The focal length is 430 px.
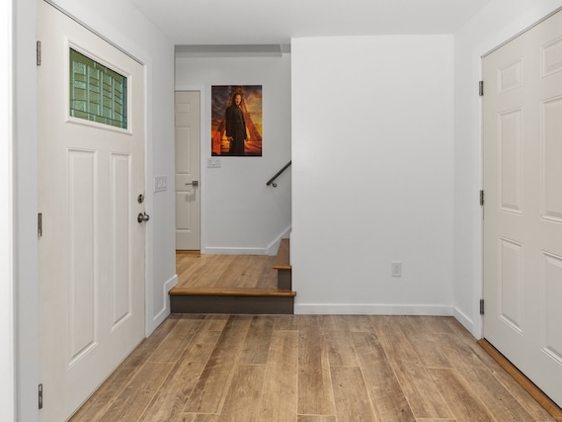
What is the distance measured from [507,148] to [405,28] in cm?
135

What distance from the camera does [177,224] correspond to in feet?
18.0

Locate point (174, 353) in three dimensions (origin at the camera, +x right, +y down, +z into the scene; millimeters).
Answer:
(-705, 941, 2847)

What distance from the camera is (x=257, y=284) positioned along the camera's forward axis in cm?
397

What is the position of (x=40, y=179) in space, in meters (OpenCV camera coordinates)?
(-1.02, -0.13, 1.84)

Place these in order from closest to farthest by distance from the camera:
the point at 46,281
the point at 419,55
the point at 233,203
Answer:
1. the point at 46,281
2. the point at 419,55
3. the point at 233,203

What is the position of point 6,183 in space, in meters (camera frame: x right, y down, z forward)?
(-1.00, -0.10, 1.58)

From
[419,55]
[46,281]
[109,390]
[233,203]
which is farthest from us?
[233,203]

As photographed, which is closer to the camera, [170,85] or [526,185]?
[526,185]

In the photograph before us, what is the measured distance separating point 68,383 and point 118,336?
1.85ft

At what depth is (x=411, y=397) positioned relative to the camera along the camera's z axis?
2234mm

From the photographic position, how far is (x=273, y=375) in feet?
8.28

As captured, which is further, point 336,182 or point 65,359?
point 336,182

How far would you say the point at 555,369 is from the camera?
2113mm

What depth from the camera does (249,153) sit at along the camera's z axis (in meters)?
5.37

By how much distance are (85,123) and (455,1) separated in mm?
2401

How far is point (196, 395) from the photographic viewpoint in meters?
2.28

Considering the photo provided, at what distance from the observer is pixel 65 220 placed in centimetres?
205

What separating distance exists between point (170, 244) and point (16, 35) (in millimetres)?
2236

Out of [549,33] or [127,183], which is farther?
[127,183]

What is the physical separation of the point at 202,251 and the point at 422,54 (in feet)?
11.2

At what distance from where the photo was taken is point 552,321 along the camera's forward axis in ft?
7.02

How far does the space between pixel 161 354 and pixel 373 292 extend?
5.86ft
